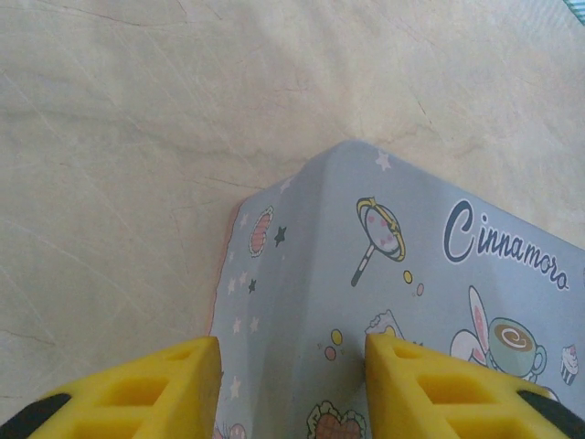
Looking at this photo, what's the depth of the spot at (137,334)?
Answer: Around 13 centimetres.
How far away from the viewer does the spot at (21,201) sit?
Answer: Around 12 centimetres.
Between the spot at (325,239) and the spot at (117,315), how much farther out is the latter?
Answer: Around 4 centimetres.
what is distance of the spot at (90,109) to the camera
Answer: Around 14 centimetres.
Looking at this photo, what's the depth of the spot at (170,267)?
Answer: Around 14 centimetres.
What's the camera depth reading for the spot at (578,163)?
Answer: Around 36 centimetres.
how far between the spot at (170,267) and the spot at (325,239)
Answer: Around 8 centimetres.
